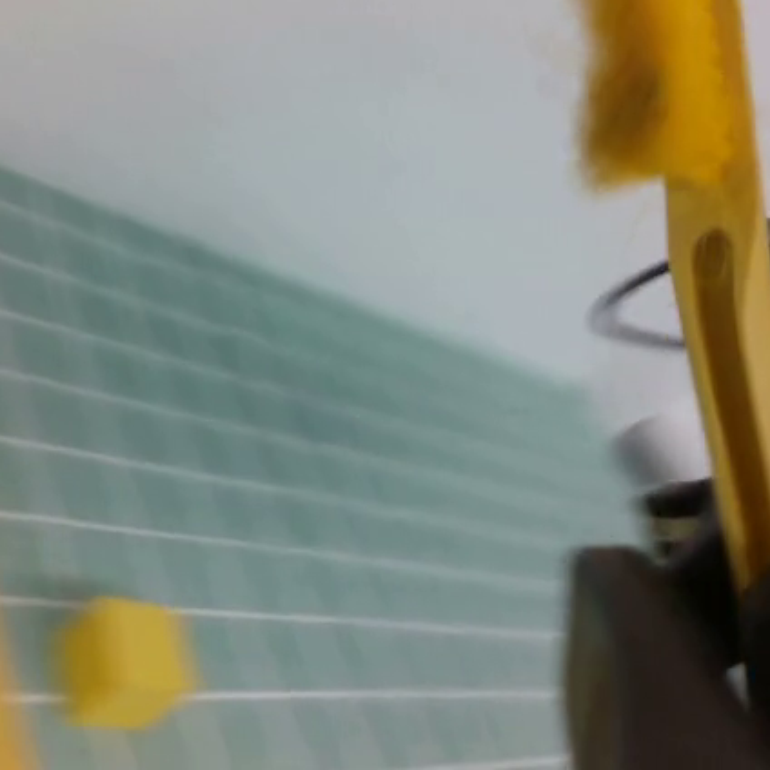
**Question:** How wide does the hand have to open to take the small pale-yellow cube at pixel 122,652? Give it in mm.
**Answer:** 52 mm, roughly.

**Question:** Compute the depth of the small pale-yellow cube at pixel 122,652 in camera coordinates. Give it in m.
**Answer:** Roughly 0.426 m.

